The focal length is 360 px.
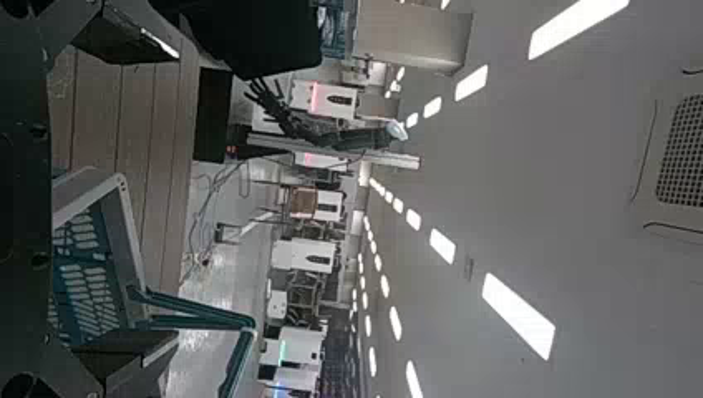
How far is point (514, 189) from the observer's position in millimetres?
3155

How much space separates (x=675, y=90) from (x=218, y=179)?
120.41 inches

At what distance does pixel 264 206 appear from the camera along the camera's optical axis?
4655 mm

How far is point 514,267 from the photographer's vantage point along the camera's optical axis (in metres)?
2.988

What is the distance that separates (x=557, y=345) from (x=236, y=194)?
9.750 ft

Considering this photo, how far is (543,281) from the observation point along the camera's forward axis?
103.45 inches

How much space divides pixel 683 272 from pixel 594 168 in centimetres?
82.8

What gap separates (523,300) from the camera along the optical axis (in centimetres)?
281.2

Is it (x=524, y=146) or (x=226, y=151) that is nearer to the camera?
(x=226, y=151)

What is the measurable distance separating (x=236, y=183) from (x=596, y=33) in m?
3.148

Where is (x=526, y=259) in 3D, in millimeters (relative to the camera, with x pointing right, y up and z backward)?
(1373, -449, -2854)

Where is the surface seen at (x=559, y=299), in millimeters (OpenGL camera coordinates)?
(1394, -653, -2423)

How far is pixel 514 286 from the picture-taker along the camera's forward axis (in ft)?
9.694

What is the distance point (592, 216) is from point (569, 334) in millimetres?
768

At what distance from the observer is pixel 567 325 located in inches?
90.90

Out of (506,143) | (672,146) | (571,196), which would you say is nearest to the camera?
(672,146)

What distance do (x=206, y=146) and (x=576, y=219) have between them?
2414 millimetres

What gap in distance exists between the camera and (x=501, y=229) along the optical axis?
3.282 m

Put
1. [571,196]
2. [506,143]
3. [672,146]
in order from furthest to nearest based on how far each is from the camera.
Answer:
[506,143] > [571,196] > [672,146]

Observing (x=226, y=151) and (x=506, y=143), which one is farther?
(x=506, y=143)

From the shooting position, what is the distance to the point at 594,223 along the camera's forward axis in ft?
7.266

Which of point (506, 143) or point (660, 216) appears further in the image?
point (506, 143)

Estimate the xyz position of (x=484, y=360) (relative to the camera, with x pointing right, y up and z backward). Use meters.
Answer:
(1.189, -1.432, -3.248)
